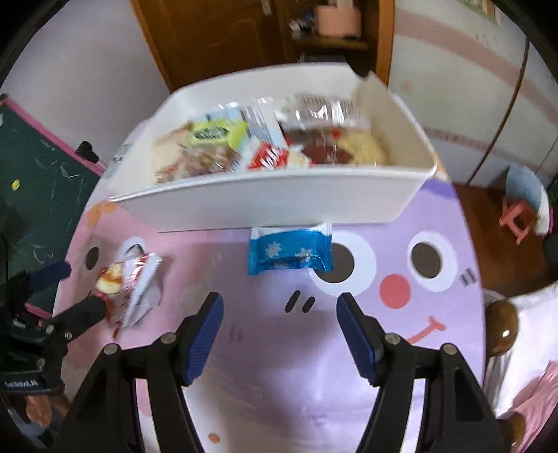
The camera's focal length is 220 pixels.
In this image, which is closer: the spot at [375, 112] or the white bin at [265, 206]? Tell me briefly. Closer: the white bin at [265, 206]
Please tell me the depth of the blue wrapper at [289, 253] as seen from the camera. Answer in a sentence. The blue wrapper at [289, 253] sits about 7.1 in away.
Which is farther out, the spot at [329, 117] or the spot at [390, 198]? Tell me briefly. the spot at [329, 117]
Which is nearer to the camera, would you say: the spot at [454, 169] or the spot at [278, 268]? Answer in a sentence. The spot at [278, 268] is nearer the lens.
